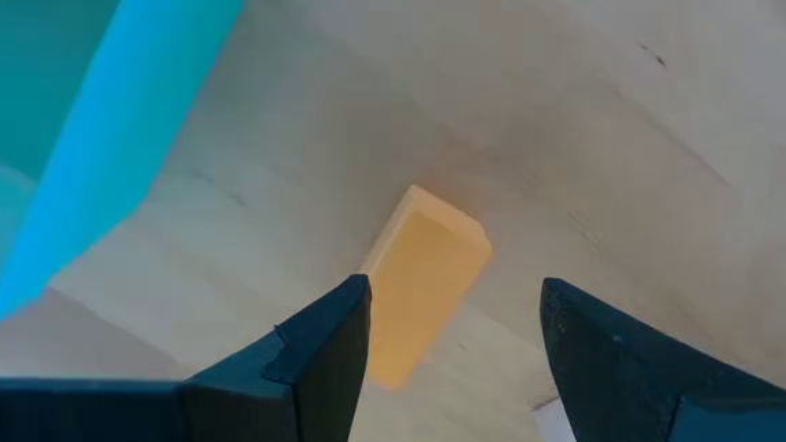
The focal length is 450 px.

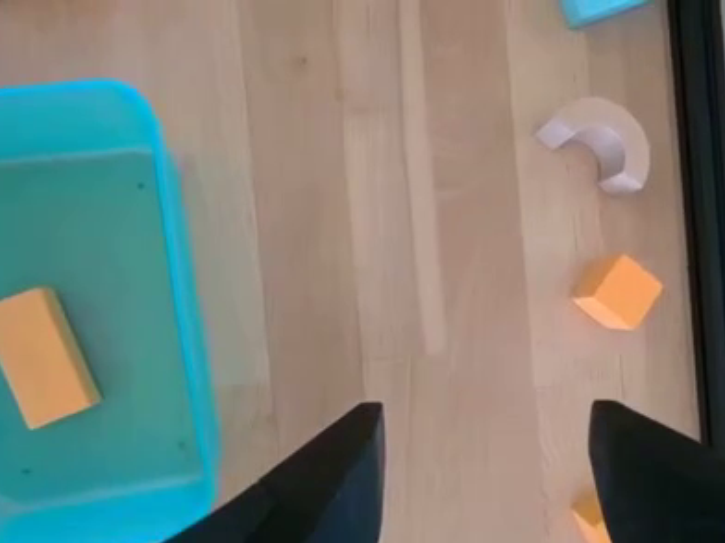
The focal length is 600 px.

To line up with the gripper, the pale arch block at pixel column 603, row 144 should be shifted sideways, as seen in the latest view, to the left.
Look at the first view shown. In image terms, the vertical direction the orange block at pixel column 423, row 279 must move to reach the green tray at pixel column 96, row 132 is up.
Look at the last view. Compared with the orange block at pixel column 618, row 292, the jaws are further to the left in the image.
